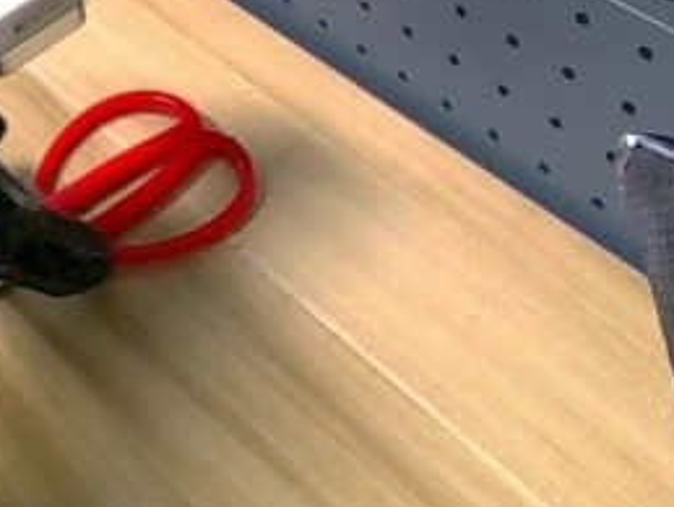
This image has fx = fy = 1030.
Q1. Which is farther away in this picture, the spot at pixel (297, 378) or the spot at pixel (477, 94)?
A1. the spot at pixel (477, 94)

Q2. How far do you reckon the spot at pixel (58, 466) is from the spot at pixel (297, 378), in cm?
A2. 8.6 cm

Q3. How far away from the viewer does the spot at pixel (282, 482) sit, in cm?
A3. 34.0 cm

Q4. Looking at this photo, what's the depth of the spot at pixel (264, 1), in cm?
A4. 49.3 cm

Q5. If you measured straight from the spot at pixel (472, 375) to the spot at pixel (477, 94) with a ruler, what would you get, in cm?
A5. 11.8 cm

Q6. Range to the spot at pixel (55, 445), in cm?
A6. 34.3 cm

Q7. Please compute the straight-line distance between the spot at pixel (55, 445) and the spot at pixel (282, 482). [cm]
A7. 7.5 cm

Q8. What is the depth value of the spot at pixel (58, 466), in cm?
A8. 33.9 cm

